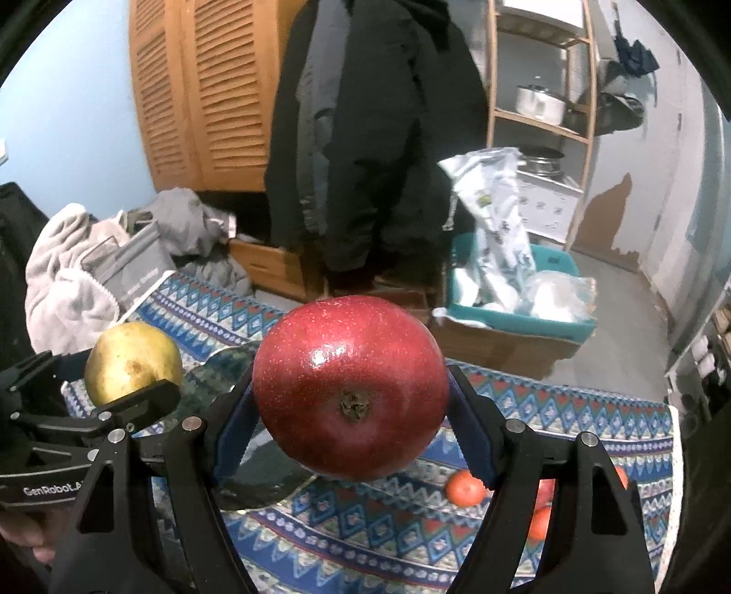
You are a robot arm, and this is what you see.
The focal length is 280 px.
farther object (the teal bin seen at (521, 311) | the red apple seen at (351, 394)) = teal bin
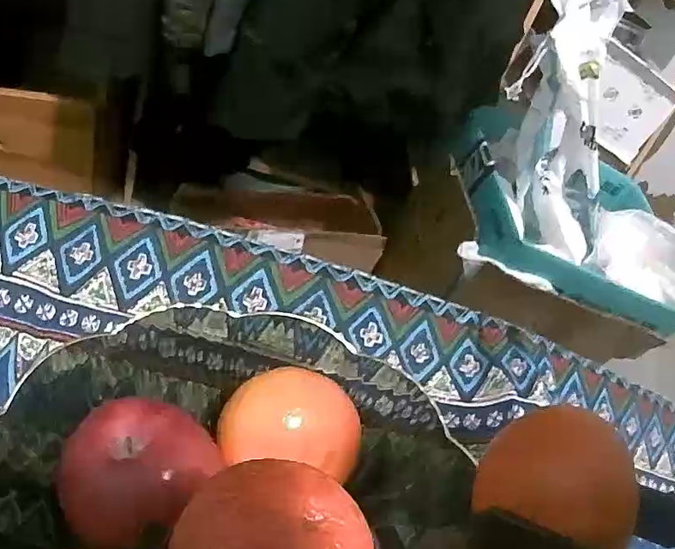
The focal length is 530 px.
farther object (the surface at (304, 338) | the apple seen at (133, 467)) = surface at (304, 338)
